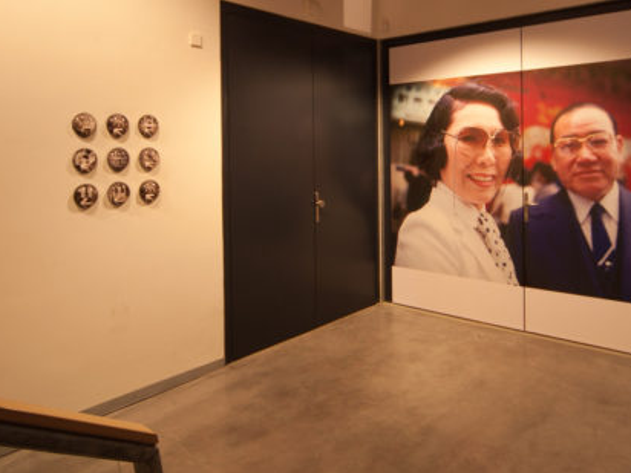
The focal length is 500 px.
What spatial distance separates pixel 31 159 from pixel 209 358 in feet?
5.94

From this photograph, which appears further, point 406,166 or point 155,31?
point 406,166

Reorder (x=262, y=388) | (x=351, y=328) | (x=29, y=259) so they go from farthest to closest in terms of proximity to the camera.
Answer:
(x=351, y=328), (x=262, y=388), (x=29, y=259)

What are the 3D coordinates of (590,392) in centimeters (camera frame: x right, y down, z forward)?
(177, 95, 328)

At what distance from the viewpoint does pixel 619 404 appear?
3.12 meters

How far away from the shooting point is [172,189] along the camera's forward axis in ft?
11.1

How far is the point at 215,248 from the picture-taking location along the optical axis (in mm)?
3697

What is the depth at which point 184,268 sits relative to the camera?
3549mm

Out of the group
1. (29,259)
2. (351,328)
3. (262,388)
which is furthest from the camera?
(351,328)

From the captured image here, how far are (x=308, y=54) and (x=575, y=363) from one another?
3156 mm

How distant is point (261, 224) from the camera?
3946 millimetres

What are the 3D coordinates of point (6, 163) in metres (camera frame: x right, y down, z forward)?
(-1.59, -0.42, 2.68)

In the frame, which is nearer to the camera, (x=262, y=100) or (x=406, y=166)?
(x=262, y=100)

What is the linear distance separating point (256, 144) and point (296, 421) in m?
1.93

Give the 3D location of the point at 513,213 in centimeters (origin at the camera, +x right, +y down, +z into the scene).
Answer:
(170, -23, 414)

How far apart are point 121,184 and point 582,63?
11.3 feet

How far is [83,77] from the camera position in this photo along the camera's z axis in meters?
2.86

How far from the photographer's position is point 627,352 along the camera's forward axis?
377cm

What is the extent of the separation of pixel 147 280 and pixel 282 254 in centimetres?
113

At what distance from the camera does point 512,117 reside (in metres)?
3.99

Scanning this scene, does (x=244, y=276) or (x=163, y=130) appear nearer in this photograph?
(x=163, y=130)

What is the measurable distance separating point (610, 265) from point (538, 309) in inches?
27.1

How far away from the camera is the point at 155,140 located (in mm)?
3240
